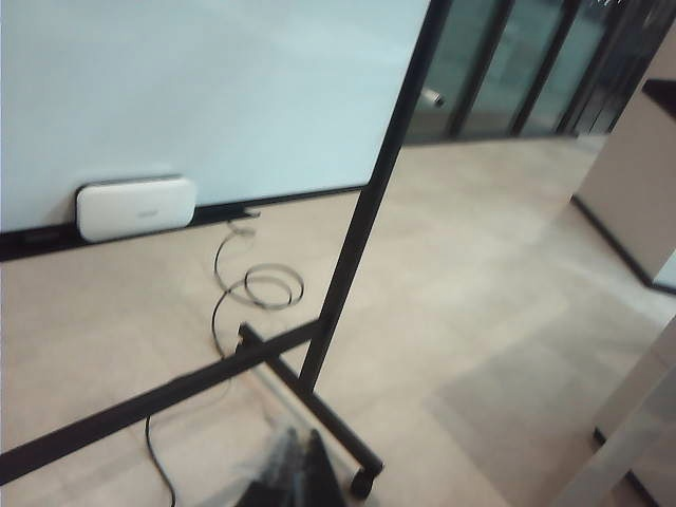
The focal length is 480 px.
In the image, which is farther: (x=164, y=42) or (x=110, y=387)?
(x=110, y=387)

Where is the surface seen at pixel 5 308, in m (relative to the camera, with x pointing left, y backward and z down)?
(0.892, -1.256, 0.142)

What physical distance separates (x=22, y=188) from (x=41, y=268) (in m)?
1.13

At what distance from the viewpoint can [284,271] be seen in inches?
68.31

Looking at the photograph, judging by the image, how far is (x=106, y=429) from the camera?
0.72m

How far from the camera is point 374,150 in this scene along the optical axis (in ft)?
2.73

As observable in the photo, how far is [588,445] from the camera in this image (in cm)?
140.6

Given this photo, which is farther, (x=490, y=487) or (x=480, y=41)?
(x=480, y=41)

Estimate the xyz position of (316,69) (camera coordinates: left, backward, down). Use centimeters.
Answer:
(4.1, -63.9, -24.7)

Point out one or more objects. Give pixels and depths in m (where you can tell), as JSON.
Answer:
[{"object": "caster", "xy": [364, 481], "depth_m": 1.059}, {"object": "loose cable", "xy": [259, 286]}]

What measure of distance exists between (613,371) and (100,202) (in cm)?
182.2

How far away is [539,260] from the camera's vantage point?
241.9 centimetres

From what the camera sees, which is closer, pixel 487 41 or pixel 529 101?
pixel 487 41

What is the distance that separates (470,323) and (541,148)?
3364 millimetres

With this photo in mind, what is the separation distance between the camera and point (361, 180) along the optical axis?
2.796 feet

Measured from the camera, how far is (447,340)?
1652 millimetres

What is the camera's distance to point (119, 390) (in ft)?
3.75

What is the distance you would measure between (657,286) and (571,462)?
155.5cm
